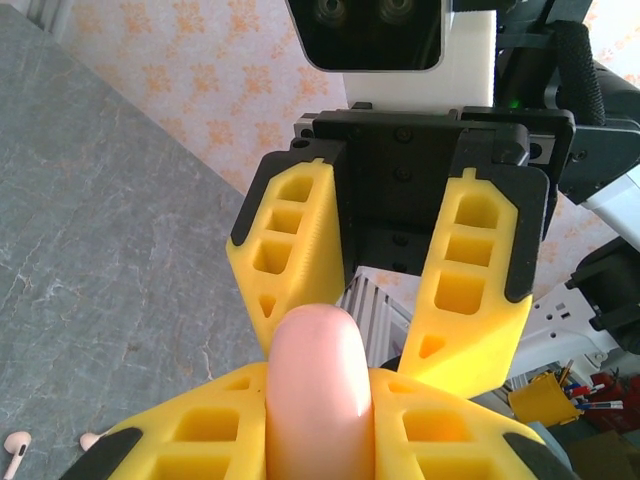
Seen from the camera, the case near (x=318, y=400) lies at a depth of 2.6 inches.
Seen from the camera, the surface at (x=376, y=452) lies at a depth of 2.4 inches.
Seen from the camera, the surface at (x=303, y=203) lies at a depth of 4.7 inches.
